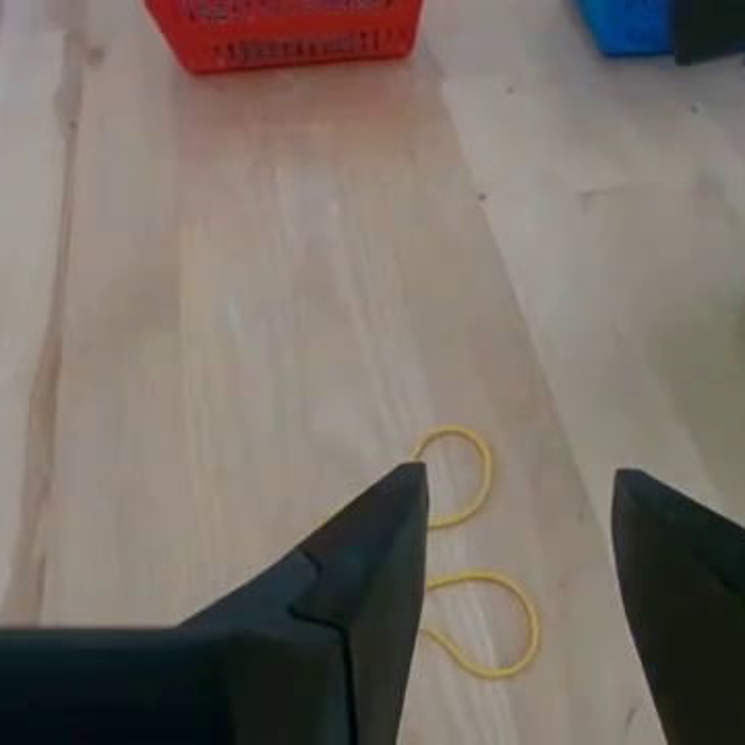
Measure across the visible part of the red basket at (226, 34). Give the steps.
Physical size ≈ 12.7 cm
Edge pixels: (166, 37), (414, 37)
Apparent size = 414 - 166 = 248 px
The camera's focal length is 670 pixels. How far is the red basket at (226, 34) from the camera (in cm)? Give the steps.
Distance = focal length · physical size / apparent size = 670 · 12.7 / 248 = 34.3 cm
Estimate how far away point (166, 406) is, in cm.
25.6
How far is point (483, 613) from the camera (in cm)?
22.0
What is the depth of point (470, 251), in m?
0.304
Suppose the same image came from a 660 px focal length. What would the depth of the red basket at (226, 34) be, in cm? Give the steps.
Distance = focal length · physical size / apparent size = 660 · 12.7 / 248 = 33.8 cm
